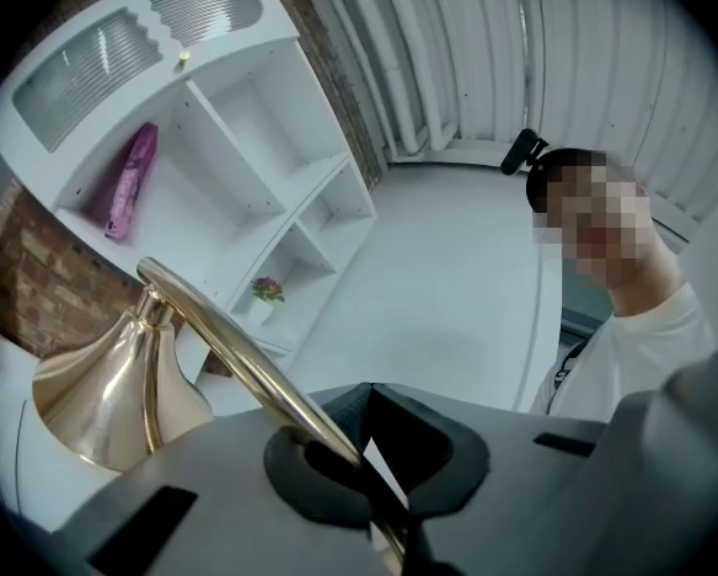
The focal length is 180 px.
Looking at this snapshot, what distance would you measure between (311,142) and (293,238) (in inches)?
14.34

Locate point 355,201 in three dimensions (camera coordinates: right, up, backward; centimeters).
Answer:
(-1.5, 36.3, -73.6)

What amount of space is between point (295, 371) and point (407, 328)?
0.523m

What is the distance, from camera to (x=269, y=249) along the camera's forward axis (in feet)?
1.456

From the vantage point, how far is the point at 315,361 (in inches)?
29.83

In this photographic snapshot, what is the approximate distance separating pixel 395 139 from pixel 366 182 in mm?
342

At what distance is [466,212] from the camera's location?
33.90 inches

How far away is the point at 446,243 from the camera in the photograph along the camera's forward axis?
0.812 m

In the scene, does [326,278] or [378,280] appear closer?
[326,278]

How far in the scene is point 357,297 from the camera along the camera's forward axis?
841 millimetres

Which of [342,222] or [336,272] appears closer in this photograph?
[336,272]

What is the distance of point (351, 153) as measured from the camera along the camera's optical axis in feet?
1.844

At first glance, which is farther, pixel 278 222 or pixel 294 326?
pixel 294 326

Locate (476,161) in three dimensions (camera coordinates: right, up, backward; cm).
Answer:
(76.8, 85.0, -96.2)

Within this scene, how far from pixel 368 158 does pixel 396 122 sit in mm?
294

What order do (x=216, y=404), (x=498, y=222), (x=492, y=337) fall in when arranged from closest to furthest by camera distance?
(x=216, y=404) < (x=492, y=337) < (x=498, y=222)

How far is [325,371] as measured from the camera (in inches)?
28.40

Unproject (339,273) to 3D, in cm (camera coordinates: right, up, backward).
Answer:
(-7.1, 5.3, -69.0)

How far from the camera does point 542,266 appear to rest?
0.575 metres

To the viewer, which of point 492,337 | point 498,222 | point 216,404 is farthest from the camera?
point 498,222

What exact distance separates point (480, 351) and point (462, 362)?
0.241 feet

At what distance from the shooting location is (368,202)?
0.718 metres

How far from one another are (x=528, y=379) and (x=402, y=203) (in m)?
1.078
